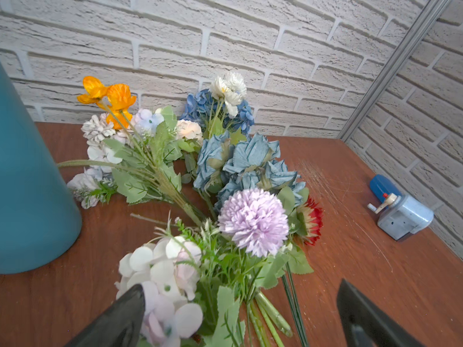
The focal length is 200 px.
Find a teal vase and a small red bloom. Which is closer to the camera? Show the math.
Teal vase: pixel (24, 211), depth ≈ 18.6 cm
Small red bloom: pixel (313, 212), depth ≈ 33.8 cm
Depths: 18.6 < 33.8
Closer: teal vase
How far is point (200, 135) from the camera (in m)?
0.428
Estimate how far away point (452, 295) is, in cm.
39.3
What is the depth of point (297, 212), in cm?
34.6
